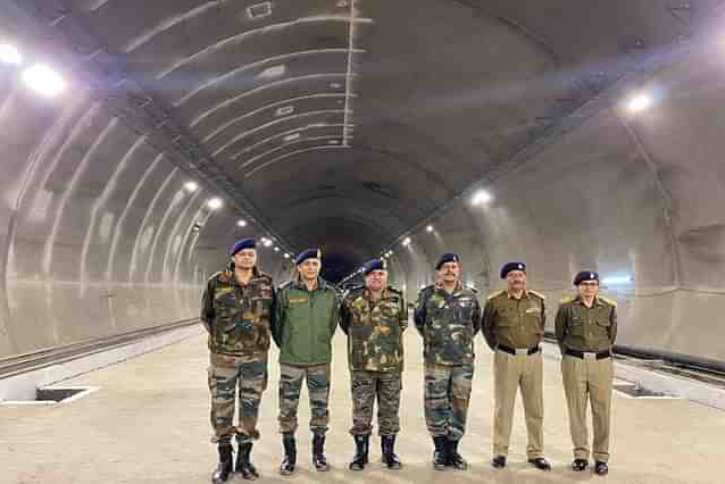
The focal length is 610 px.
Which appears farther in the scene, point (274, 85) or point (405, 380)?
point (274, 85)

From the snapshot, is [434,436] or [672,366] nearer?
[434,436]

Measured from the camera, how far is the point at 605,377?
4903mm

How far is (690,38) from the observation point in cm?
702

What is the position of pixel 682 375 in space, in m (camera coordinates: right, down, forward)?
(4.56, 1.90, 8.70)

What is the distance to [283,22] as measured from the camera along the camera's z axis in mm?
9309

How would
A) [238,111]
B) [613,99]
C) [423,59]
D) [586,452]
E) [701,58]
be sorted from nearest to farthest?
[586,452]
[701,58]
[613,99]
[423,59]
[238,111]

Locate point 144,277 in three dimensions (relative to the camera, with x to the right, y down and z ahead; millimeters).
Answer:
(-5692, 936, 15969)

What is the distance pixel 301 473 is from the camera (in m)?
4.68

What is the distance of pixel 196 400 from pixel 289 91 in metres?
6.99

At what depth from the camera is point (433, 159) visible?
52.7 ft

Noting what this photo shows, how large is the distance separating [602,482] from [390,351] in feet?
6.01

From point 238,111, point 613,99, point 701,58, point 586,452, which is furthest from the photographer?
point 238,111

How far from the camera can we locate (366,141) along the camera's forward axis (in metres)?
16.8

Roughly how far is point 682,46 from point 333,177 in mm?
16138

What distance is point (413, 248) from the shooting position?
29672mm

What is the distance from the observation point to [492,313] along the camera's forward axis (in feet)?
17.0

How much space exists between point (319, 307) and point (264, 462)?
134 centimetres

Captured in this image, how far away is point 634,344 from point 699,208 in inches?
120

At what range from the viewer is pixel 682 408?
714cm

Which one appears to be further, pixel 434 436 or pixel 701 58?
pixel 701 58

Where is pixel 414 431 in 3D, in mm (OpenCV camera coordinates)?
(513, 1879, 6064)

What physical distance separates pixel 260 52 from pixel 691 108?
6552mm
